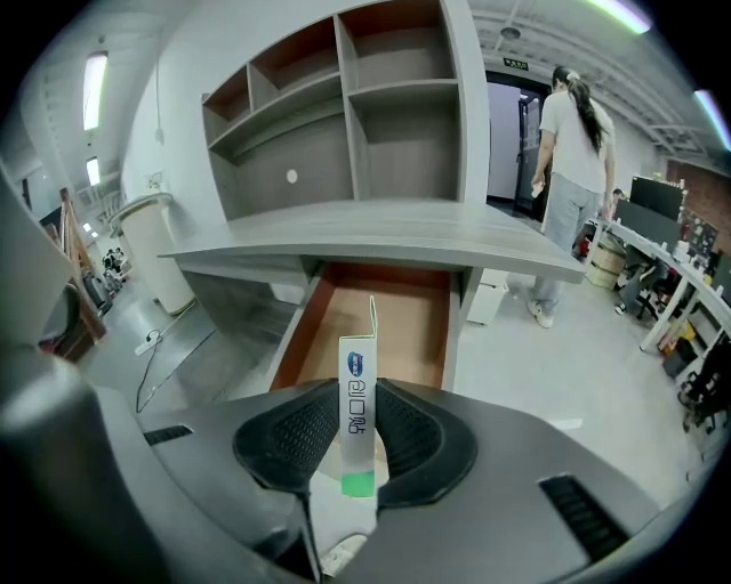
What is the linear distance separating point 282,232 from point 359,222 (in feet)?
0.339

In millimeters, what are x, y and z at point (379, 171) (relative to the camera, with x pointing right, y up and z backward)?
(50, 368, -463)

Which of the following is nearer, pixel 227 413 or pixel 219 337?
pixel 227 413

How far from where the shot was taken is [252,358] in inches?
32.67

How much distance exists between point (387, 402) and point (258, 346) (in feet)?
3.278

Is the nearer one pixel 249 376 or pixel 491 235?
pixel 491 235

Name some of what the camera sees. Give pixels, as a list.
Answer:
- shelf hutch (343, 124)
- person (572, 160)

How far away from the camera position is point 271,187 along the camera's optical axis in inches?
23.81

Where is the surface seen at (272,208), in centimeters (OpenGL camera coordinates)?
(-39.3, 36.5, -65.5)

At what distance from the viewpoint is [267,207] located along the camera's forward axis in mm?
659

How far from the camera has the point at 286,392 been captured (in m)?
0.078

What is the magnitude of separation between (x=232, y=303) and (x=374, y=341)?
84.5 centimetres

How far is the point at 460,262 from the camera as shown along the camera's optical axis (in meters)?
0.113

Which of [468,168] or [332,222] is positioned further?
[468,168]

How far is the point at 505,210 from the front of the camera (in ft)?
8.563

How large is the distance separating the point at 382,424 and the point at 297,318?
16.4 cm

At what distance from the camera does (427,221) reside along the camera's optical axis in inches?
7.23

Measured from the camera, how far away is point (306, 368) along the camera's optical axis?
23.0 cm
